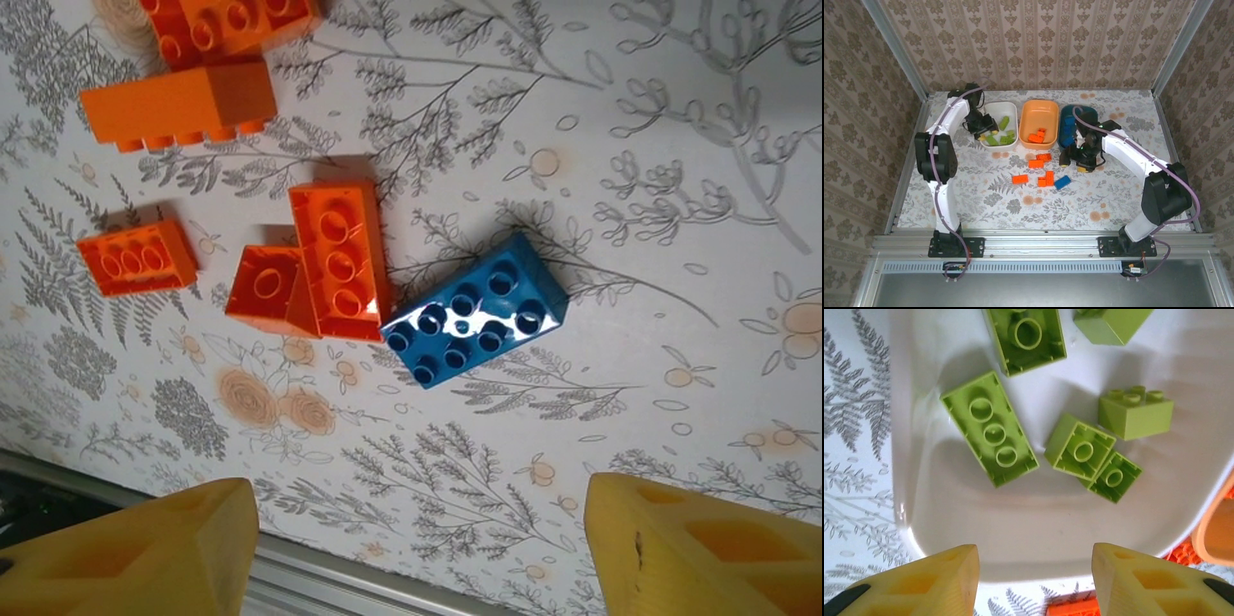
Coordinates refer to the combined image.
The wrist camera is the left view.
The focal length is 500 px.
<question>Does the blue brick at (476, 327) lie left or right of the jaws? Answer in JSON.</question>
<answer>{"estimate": "right"}</answer>
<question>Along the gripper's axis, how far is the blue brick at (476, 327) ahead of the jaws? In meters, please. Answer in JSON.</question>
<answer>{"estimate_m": 0.088}</answer>
